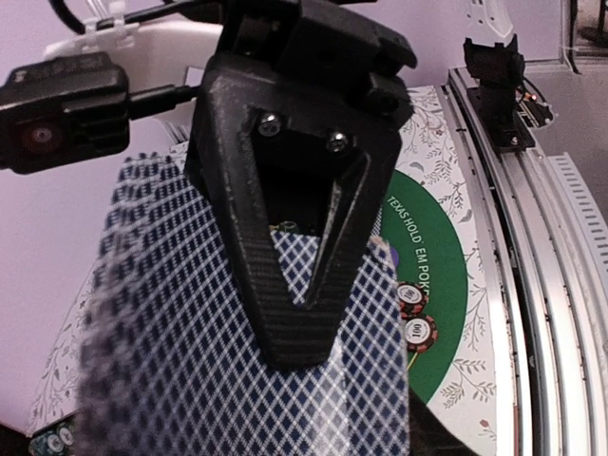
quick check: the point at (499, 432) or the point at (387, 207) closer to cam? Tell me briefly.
The point at (499, 432), I think.
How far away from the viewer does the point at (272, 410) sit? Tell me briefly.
Roughly 0.070 m from the viewpoint.
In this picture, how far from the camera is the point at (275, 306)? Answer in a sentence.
The point at (275, 306) sits about 0.077 m away.
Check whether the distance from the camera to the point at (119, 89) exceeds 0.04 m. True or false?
True
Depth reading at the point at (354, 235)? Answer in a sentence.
The camera is 0.092 m from the point at (354, 235).
